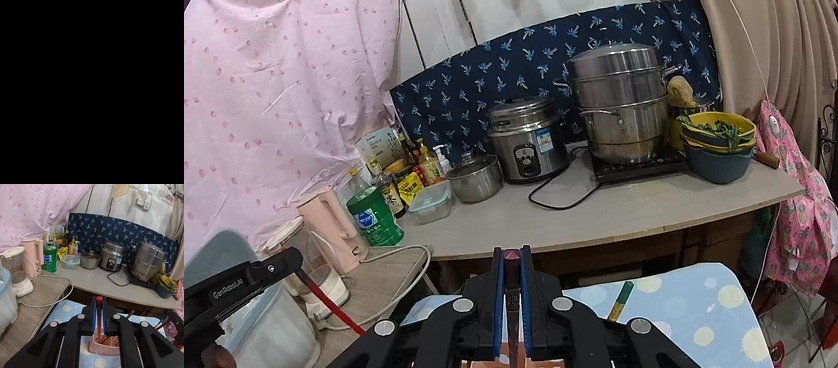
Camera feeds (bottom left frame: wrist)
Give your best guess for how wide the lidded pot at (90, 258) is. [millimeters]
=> 172 mm
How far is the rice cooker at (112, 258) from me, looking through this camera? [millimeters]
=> 781 mm
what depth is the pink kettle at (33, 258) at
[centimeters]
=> 43.7 cm
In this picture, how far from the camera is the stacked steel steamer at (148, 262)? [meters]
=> 0.657 m
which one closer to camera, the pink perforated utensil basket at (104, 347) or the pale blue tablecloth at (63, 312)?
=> the pink perforated utensil basket
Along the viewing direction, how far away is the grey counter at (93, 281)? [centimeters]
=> 66.5 cm
